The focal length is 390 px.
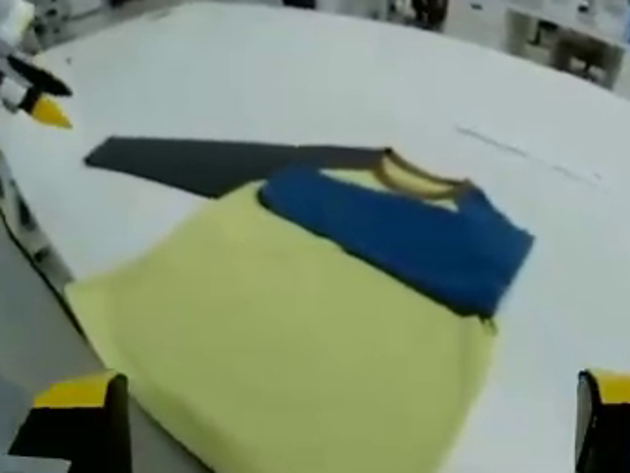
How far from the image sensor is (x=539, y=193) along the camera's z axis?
1.557ft

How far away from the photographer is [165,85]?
2.542 ft

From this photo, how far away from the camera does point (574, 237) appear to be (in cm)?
40.8

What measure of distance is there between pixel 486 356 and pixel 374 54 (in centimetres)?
82.8

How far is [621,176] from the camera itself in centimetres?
50.5

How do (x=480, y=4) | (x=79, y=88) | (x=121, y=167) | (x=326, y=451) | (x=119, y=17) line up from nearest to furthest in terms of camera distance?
(x=326, y=451), (x=121, y=167), (x=79, y=88), (x=480, y=4), (x=119, y=17)

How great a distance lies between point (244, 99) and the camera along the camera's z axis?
0.692 m

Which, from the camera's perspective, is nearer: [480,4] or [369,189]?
[369,189]

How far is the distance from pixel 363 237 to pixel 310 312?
0.109 metres

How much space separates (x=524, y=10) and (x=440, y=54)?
1530mm

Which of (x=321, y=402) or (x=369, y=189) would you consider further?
(x=369, y=189)

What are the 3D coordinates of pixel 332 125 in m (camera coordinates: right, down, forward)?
(0.027, -0.179, 0.610)

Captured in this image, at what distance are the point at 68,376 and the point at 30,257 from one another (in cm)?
19.8

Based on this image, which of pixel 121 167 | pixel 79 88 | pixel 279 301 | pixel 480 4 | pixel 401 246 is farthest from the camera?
pixel 480 4

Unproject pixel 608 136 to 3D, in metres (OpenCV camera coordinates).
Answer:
(0.601, -0.197, 0.610)

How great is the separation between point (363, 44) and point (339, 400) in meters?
0.942

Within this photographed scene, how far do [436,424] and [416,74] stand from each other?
746mm

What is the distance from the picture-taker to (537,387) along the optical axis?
27.7 cm

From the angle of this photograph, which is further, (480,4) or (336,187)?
(480,4)

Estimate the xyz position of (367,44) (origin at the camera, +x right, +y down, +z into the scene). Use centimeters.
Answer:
(13.6, -52.1, 96.0)

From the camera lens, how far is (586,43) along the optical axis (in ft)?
8.493

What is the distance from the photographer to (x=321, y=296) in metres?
0.362

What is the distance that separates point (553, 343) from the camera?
0.306 meters
